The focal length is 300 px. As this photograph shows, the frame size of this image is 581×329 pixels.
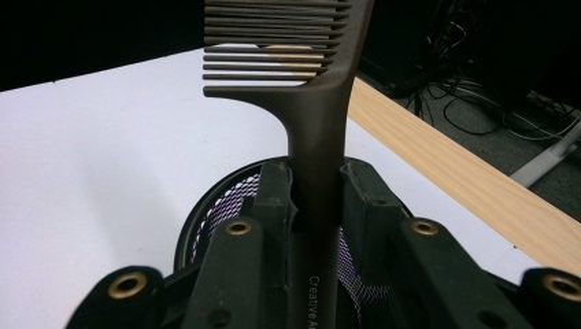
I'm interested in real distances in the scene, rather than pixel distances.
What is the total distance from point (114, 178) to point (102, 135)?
0.062 metres

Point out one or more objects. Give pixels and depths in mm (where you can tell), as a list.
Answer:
- dark comb (317, 117): 88 mm
- cup (219, 220)

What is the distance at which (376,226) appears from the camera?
0.240 ft

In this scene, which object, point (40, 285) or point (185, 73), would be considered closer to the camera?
point (40, 285)

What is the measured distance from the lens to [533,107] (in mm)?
1510

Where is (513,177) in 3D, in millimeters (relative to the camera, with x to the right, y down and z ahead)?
(855, 52, 1131)

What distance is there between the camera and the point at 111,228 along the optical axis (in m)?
0.214

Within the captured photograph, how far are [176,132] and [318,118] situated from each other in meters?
0.234

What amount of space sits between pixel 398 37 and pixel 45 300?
1576mm

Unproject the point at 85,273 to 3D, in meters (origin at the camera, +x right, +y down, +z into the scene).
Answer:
(-0.132, 0.071, 0.191)

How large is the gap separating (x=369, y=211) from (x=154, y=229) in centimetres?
18.9

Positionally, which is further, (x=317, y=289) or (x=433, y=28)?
(x=433, y=28)

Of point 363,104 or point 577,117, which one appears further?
point 577,117

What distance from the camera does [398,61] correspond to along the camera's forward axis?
4.817 feet

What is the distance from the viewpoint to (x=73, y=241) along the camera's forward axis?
205 mm

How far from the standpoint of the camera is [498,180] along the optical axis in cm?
29.8

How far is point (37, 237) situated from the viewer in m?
0.206

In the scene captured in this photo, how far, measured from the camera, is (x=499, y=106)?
142.9 centimetres
